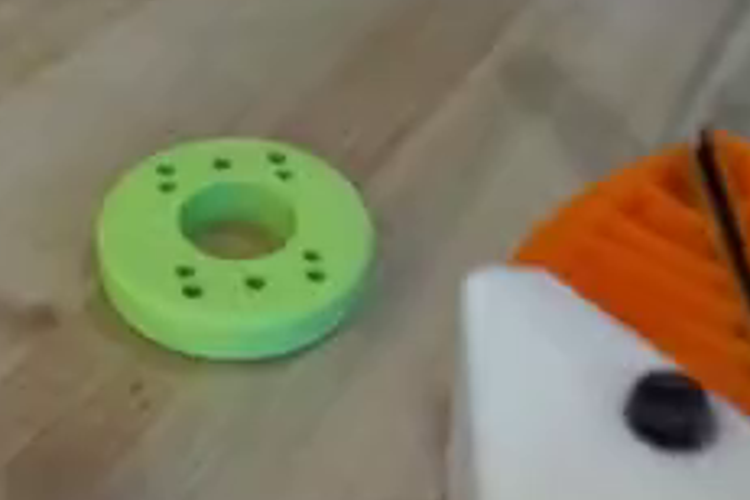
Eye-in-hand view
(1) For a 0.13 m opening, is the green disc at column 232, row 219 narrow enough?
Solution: Yep
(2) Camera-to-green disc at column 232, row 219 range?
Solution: 0.407 m
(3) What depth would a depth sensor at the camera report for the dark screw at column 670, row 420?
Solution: 0.109 m
